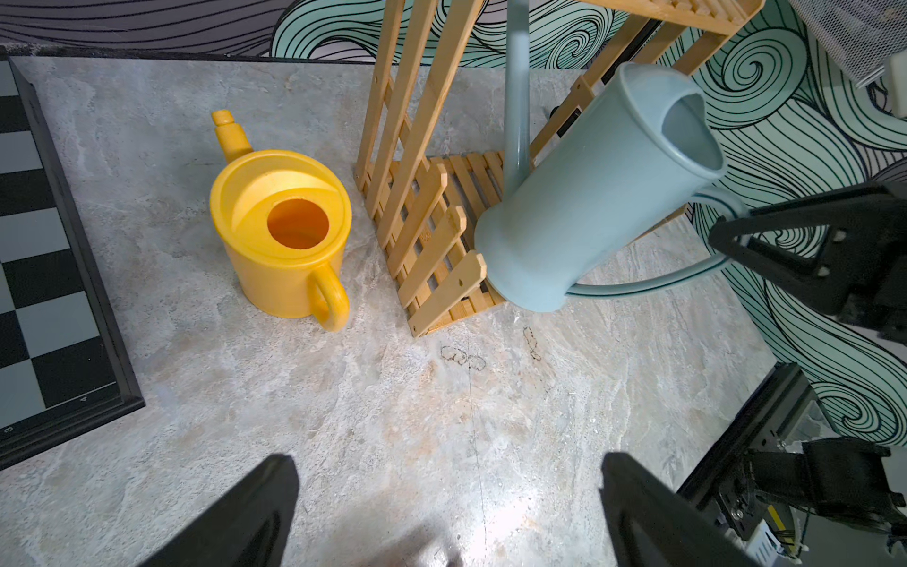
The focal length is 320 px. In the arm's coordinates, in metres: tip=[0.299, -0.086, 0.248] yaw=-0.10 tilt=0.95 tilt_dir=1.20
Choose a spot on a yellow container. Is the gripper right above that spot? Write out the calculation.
Yellow container: at (281, 213)
Going straight down, the gripper lands at: (360, 452)
Offset right in the image: about -0.087 m
Offset up in the image: about 0.157 m
Image right, in the arm's axes = (cos(yaw), sin(yaw)) = (cos(-0.10), sin(-0.10)) = (0.995, -0.100)
Image up, in the arm's axes = (-sin(yaw), cos(yaw)) = (0.100, 0.995)
Move = offset right * image right + offset up * image up = -0.087 * (0.995, -0.100) + 0.157 * (0.100, 0.995) = (-0.071, 0.165) m
New position = tip + move = (0.299, -0.086) + (-0.071, 0.165) = (0.228, 0.079) m
Length of the move = sqrt((-0.071)^2 + 0.165^2) = 0.180 m
Lined up (within 0.02 m)? 0.180 >= 0.02, so no
